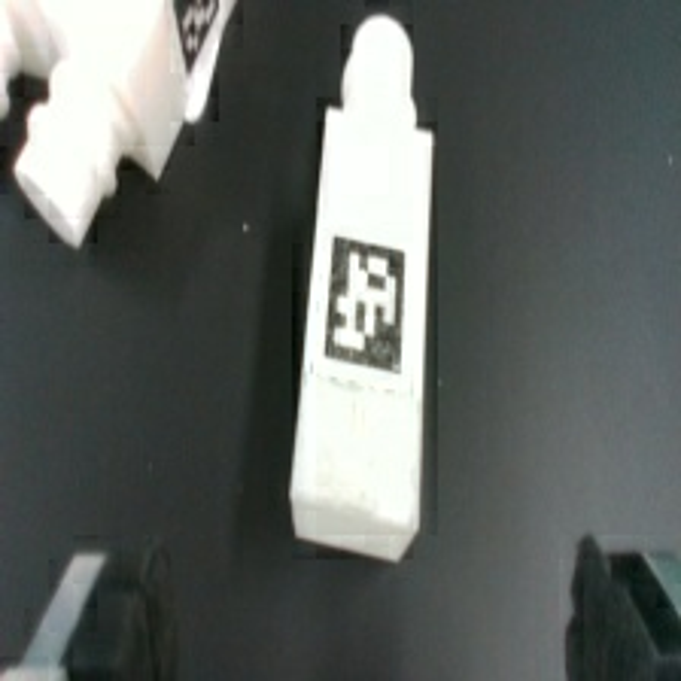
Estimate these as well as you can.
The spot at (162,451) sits 14 cm from the camera.
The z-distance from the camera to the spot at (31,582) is 13 cm.
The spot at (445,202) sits 17 cm from the camera.
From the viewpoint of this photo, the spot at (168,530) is 14 cm away.
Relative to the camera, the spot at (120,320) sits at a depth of 15 cm.
